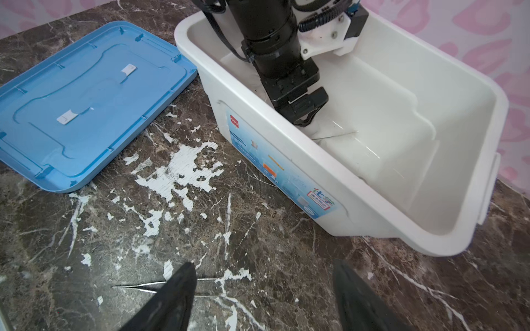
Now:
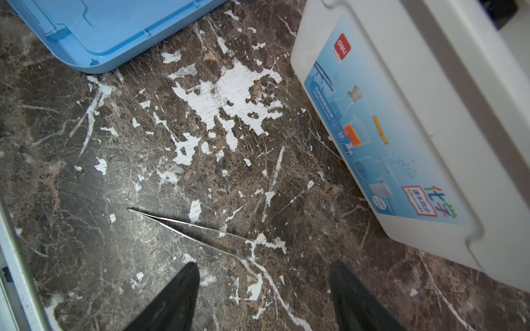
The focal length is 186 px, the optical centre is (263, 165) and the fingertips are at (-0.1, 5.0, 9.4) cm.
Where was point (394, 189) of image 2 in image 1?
[306, 198]
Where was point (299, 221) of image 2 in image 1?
[256, 248]
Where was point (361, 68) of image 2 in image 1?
[247, 131]
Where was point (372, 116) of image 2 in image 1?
[268, 155]
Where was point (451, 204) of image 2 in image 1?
[327, 196]
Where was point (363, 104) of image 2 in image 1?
[260, 150]
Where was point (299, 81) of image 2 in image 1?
[230, 142]
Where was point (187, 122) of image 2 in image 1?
[150, 202]
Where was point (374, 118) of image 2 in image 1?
[269, 156]
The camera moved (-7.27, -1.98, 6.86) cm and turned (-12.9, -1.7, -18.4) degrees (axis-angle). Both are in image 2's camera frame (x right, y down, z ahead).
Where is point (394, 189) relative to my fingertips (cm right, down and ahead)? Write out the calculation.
In image 1: (306, 198)
Lens distortion: small
Without the rotation = (306, 198) rotated by (12.9, 1.7, 18.4) degrees = (305, 169)
Disparity in x = 305 − 394 = -89 px
Pixels from centre = 305 − 263 = 42 px
Depth = (focal length × move right − pixels from centre × move ahead) / disparity = (186 × (-7.27) − 42 × 6.86) / (-89) = (-1352.22 − 288.12) / (-89) = -1640.34 / (-89) = 18.4 cm
Right of the camera ≈ 13.0 cm
Down from the camera ≈ 2.2 cm
Offset = (right, down, depth) − fingertips = (13.0, 2.2, 18.4) − (-0.1, 5.0, 9.4) = (13.1, -2.8, 9.0) cm
Between the fingers? no
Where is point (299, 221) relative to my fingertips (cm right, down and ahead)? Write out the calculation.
In image 1: (256, 248)
Lens distortion: small
Without the rotation = (256, 248) rotated by (12.9, 1.7, 18.4) degrees = (244, 197)
Disparity in x = 244 − 299 = -55 px
Pixels from centre = 244 − 263 = -19 px
Depth = (focal length × move right − pixels from centre × move ahead) / disparity = (186 × (-7.27) − (-19) × 6.86) / (-55) = (-1352.22 − (-130.34)) / (-55) = -1221.88 / (-55) = 22.2 cm
Right of the camera ≈ 4.3 cm
Down from the camera ≈ 6.2 cm
Offset = (right, down, depth) − fingertips = (4.3, 6.2, 22.2) − (-0.1, 5.0, 9.4) = (4.4, 1.2, 12.8) cm
Between the fingers? no
